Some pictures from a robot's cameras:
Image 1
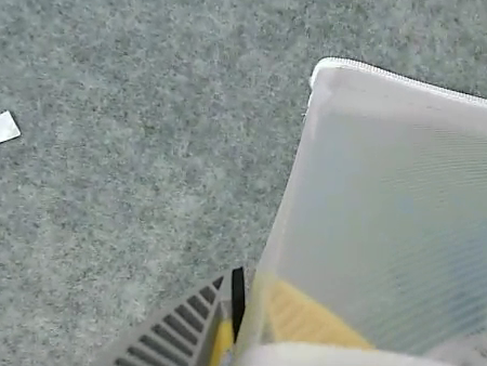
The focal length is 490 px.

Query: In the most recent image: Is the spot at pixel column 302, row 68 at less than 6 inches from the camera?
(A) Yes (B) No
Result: (B) No
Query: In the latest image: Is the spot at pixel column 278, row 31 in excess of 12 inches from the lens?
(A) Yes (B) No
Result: (B) No
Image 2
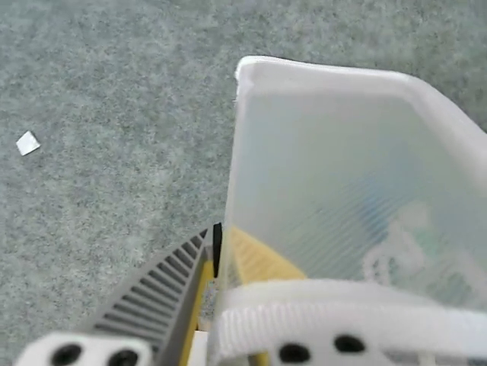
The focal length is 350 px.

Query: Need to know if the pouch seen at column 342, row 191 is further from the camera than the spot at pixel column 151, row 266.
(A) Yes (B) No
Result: (A) Yes
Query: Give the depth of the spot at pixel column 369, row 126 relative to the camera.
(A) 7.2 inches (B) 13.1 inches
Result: (A) 7.2 inches
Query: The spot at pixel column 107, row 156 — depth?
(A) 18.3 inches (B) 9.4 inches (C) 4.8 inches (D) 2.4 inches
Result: (B) 9.4 inches
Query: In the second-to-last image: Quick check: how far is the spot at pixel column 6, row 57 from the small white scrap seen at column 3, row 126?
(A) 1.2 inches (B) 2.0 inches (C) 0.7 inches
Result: (A) 1.2 inches
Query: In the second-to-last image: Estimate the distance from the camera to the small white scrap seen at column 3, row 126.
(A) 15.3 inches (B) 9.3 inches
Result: (B) 9.3 inches
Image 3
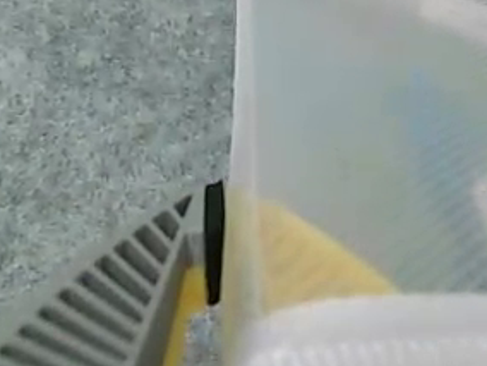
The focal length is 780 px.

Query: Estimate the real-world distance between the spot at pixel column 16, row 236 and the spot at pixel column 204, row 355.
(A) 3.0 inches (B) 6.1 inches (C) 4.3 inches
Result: (A) 3.0 inches
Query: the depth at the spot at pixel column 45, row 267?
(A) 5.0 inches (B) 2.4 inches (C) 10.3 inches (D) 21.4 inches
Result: (C) 10.3 inches
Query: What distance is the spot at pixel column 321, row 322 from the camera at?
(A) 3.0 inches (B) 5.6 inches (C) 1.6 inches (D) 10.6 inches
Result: (A) 3.0 inches
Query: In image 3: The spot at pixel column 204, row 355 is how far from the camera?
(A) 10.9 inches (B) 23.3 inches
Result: (A) 10.9 inches
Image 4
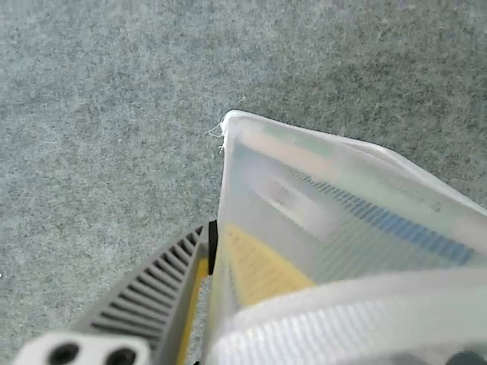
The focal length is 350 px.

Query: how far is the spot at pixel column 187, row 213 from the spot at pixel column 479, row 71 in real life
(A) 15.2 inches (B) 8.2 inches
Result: (B) 8.2 inches
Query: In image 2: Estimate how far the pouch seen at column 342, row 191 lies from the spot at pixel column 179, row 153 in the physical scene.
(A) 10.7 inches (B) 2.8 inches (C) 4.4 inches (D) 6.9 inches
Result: (C) 4.4 inches
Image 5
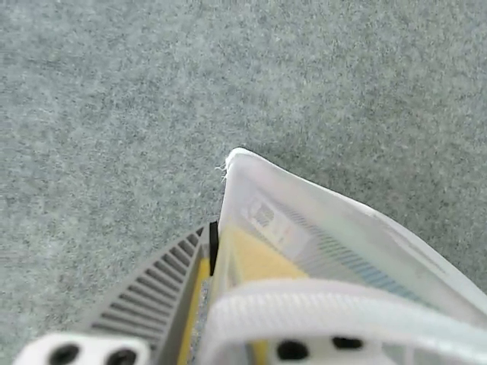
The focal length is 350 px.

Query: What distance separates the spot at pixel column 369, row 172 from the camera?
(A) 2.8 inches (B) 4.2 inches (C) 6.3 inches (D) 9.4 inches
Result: (D) 9.4 inches
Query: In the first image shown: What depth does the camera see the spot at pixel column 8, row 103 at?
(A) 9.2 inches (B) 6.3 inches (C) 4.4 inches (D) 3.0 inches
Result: (A) 9.2 inches
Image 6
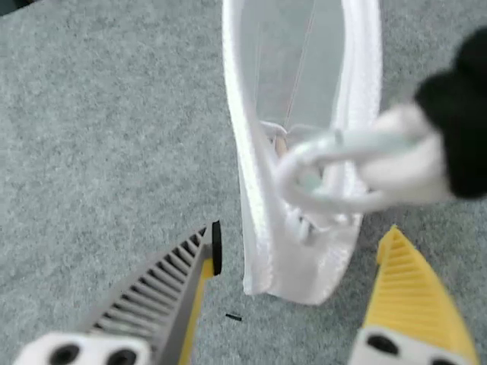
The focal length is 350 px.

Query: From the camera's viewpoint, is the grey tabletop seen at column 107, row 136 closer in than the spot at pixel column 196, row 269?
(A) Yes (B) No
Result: (B) No
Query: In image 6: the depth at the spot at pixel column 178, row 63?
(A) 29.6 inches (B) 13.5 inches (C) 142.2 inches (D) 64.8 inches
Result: (B) 13.5 inches
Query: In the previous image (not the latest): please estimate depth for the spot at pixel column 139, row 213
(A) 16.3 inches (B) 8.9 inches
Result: (B) 8.9 inches
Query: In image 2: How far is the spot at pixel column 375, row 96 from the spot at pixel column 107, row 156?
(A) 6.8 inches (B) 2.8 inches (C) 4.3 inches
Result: (A) 6.8 inches
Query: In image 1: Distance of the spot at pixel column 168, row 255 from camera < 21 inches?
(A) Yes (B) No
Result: (A) Yes
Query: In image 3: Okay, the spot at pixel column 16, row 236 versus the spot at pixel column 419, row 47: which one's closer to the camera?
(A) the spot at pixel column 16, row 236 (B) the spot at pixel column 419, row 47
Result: (B) the spot at pixel column 419, row 47
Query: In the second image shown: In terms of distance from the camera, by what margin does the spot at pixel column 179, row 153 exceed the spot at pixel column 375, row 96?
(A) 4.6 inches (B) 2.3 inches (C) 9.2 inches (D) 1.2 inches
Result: (B) 2.3 inches
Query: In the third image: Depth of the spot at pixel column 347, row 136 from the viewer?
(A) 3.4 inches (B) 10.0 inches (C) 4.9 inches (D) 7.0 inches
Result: (D) 7.0 inches
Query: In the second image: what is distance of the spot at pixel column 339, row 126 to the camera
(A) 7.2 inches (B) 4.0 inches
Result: (A) 7.2 inches
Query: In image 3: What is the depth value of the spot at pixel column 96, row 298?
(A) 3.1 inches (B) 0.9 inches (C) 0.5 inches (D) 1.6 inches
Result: (A) 3.1 inches
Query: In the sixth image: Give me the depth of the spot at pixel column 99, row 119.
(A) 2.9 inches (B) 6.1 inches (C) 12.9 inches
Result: (C) 12.9 inches
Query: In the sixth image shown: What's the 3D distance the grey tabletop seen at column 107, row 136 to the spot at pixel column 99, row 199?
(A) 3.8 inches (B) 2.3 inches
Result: (B) 2.3 inches
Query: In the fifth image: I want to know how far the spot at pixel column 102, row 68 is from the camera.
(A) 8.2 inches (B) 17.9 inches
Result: (A) 8.2 inches
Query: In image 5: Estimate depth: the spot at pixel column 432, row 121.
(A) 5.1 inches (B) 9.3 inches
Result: (B) 9.3 inches
